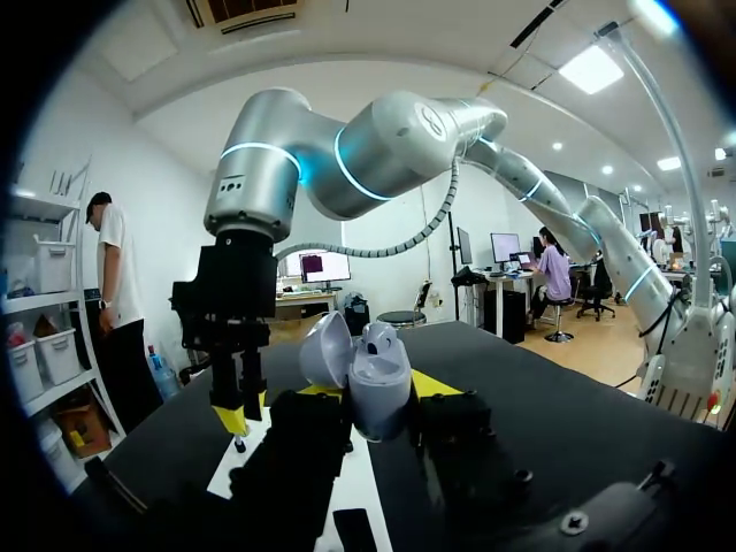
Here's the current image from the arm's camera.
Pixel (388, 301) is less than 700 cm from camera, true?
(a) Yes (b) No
(a) Yes
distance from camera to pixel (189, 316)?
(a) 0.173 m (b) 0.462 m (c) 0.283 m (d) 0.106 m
(a) 0.173 m
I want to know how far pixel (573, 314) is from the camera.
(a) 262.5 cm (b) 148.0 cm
(a) 262.5 cm
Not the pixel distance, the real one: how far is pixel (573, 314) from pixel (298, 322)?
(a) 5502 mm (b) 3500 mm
(b) 3500 mm
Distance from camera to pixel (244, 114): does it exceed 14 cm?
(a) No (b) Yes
(b) Yes
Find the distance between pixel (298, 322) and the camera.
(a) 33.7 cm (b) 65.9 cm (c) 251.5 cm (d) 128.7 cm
(d) 128.7 cm
